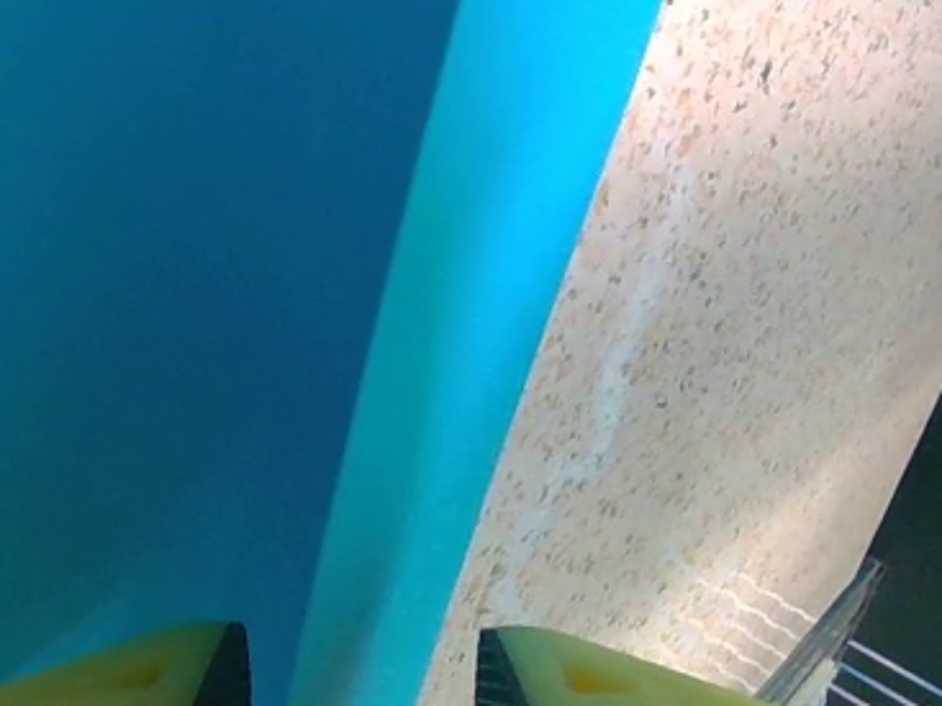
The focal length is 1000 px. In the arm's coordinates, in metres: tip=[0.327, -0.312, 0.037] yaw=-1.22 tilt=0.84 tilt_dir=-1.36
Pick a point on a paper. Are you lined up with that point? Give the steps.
Paper: at (224, 178)
Going straight down, the gripper lands at: (240, 574)
Gap right in the image ~ 0.003 m
Gap up in the image ~ 0.044 m
Image right, in the arm's axes = (cos(yaw), sin(yaw)) = (cos(-1.22), sin(-1.22)) = (0.344, -0.939)
Image up, in the arm's axes = (-sin(yaw), cos(yaw)) = (0.939, 0.344)
Move = gap right * image right + gap up * image up = 0.003 * (0.344, -0.939) + 0.044 * (0.939, 0.344) = (0.042, 0.012) m
Goal = tip + move = (0.327, -0.312) + (0.042, 0.012) = (0.369, -0.300) m
Length of the move = sqrt(0.042**2 + 0.012**2) = 0.044 m
Lined up (within 0.02 m)? 0.044 >= 0.02, so no
